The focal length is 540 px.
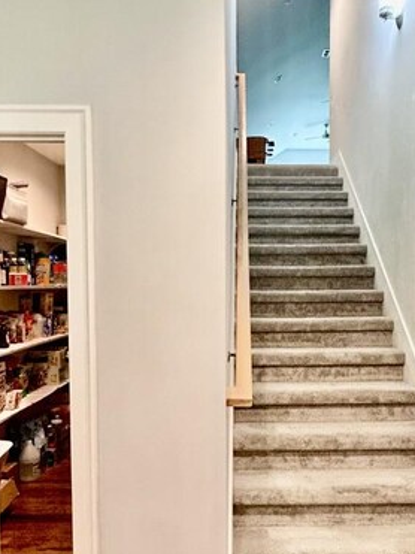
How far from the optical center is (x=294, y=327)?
329cm

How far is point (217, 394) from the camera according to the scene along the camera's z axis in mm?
1796

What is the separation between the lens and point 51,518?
319 cm

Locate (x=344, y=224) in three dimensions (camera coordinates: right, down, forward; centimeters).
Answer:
(109, -39, 420)

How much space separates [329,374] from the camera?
10.1 feet

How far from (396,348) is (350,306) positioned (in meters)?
0.46

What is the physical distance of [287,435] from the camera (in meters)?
2.58

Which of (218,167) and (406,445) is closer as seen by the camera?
(218,167)

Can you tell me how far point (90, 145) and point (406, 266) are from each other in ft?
6.51

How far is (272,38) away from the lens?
6.84m

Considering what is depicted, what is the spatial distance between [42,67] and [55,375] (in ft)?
8.78

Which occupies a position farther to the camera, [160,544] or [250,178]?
[250,178]

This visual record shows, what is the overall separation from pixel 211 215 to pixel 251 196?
9.18 ft

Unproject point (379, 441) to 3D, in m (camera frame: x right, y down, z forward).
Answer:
(0.86, 0.82, 2.55)

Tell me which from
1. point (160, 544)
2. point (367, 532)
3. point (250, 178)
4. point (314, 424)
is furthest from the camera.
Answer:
point (250, 178)

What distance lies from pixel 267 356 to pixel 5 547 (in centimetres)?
175

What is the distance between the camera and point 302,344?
3.29 metres

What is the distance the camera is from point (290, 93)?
27.2 ft

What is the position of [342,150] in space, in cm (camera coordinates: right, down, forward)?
(127, -115, 500)

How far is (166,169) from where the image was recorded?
1807 mm

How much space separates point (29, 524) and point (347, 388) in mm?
2006

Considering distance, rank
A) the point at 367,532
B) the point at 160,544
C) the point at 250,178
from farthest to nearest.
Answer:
the point at 250,178 → the point at 367,532 → the point at 160,544
